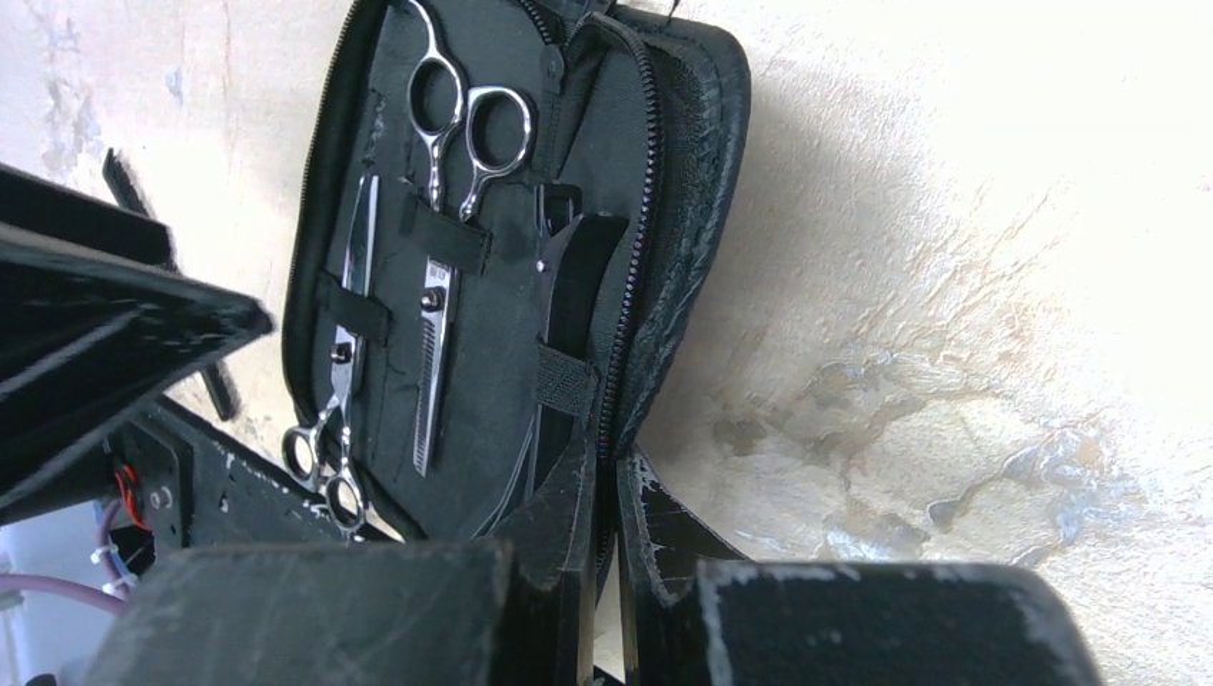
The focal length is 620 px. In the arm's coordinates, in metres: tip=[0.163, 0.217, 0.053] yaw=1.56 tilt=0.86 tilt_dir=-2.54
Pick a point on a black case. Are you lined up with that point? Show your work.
Black case: at (667, 122)
Where the gripper would land if lowered vertically: (694, 422)
Gap right in the image ≈ 0.009 m, after correcting for the viewing angle (in raw pixels, the point is left of the landing spot)
Gap up in the image ≈ 0.078 m
Image right, in the arm's axes = (cos(yaw), sin(yaw)) = (cos(1.56), sin(1.56)) = (0.011, 1.000)
Image up, in the arm's axes = (-sin(yaw), cos(yaw)) = (-1.000, 0.011)
Move = gap right · image right + gap up · image up = 0.009 · (0.011, 1.000) + 0.078 · (-1.000, 0.011) = (-0.078, 0.010) m
Target = tip + move = (0.163, 0.217) + (-0.078, 0.010) = (0.085, 0.227) m
Length of the move = √((-0.078)² + 0.010²) = 0.079 m
Lined up (within 0.02 m)? 0.079 ≥ 0.02, so no
